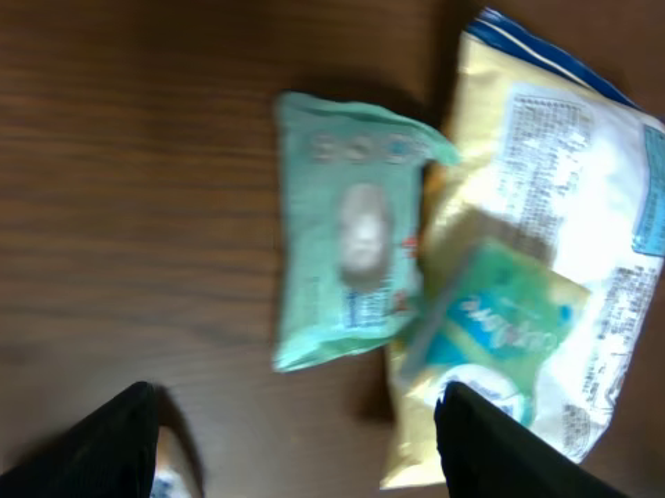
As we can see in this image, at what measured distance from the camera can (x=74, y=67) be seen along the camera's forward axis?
172 millimetres

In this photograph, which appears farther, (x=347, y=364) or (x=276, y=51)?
(x=347, y=364)

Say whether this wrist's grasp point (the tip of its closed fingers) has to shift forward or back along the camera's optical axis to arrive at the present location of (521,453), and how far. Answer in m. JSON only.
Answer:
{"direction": "back", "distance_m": 0.029}

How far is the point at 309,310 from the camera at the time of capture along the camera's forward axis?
0.192 m

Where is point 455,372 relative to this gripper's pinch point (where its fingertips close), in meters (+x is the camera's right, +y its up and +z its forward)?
(0.056, -0.014, 0.084)

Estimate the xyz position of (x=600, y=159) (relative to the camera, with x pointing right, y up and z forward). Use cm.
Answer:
(11.1, 3.7, 19.7)

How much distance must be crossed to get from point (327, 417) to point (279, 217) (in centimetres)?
10.6

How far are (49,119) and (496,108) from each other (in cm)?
18.2

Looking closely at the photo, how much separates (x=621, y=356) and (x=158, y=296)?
0.218 metres

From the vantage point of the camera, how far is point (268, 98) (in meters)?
0.202

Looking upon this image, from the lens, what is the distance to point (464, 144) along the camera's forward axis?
0.642 ft

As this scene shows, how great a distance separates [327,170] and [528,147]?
8.4 cm

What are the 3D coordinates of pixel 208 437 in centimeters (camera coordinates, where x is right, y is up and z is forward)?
(-6.0, -9.1, 21.1)

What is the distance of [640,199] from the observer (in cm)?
20.2

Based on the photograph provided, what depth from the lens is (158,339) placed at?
7.75 inches

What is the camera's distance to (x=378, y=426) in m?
0.244

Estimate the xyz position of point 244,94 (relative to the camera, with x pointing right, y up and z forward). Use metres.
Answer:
(-0.040, 0.069, 0.198)

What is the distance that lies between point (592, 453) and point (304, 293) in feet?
0.784

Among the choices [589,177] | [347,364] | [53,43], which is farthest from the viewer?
[347,364]

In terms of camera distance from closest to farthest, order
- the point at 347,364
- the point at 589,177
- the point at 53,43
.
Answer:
the point at 53,43, the point at 589,177, the point at 347,364

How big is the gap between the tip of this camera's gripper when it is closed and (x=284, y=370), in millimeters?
127

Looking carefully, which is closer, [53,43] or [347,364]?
[53,43]

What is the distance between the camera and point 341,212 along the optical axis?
0.185 m

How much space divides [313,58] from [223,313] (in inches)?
4.93

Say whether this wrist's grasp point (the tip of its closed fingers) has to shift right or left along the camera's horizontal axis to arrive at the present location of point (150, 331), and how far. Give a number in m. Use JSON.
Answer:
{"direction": "left", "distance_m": 0.073}

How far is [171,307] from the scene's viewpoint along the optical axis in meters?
0.197

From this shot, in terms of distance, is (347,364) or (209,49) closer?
(209,49)
